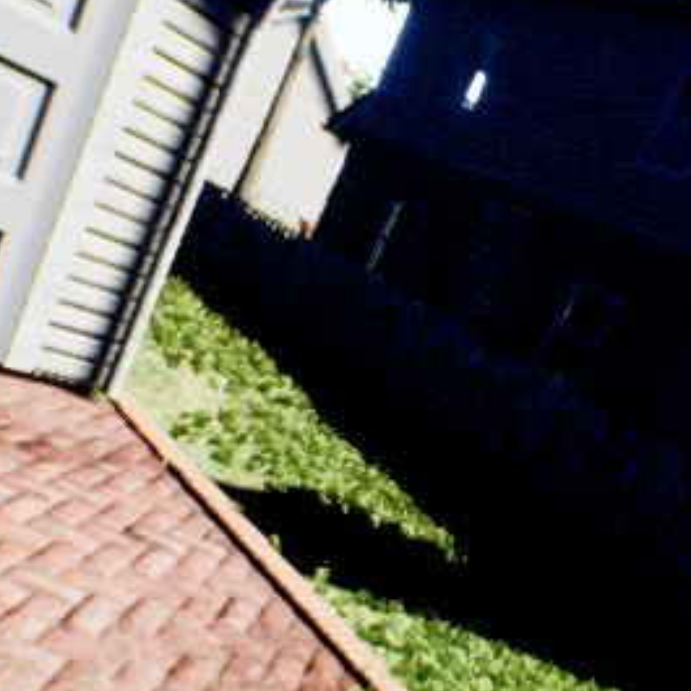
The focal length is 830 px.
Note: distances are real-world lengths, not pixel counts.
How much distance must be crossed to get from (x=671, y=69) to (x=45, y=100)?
409 inches

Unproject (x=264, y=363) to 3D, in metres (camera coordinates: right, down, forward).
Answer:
(-0.73, 0.24, 8.41)

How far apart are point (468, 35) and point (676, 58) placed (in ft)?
16.0

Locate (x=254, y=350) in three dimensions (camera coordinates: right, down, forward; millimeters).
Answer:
(-870, 120, 8894)

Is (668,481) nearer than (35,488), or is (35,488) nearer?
(35,488)

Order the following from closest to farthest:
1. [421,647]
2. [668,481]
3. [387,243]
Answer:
[421,647], [668,481], [387,243]

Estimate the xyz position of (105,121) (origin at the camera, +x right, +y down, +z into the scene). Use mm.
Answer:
(-1399, -1303, 5645)

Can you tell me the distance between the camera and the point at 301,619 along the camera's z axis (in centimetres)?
431

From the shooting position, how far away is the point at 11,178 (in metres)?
5.53

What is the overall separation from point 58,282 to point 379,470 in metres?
2.82

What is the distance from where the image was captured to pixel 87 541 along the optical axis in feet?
13.9

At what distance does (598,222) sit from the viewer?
13135mm

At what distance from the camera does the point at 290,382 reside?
822 centimetres

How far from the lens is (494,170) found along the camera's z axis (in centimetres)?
1520

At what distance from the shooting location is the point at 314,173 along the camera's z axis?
159 ft

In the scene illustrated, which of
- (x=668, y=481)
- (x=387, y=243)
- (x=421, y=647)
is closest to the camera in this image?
(x=421, y=647)

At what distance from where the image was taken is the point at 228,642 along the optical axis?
3825mm

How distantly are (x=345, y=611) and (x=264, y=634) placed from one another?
708 millimetres

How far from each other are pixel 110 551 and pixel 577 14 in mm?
13365

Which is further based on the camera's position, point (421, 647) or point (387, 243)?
point (387, 243)

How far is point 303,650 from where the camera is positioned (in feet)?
13.2

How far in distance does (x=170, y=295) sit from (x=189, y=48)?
4.29 metres
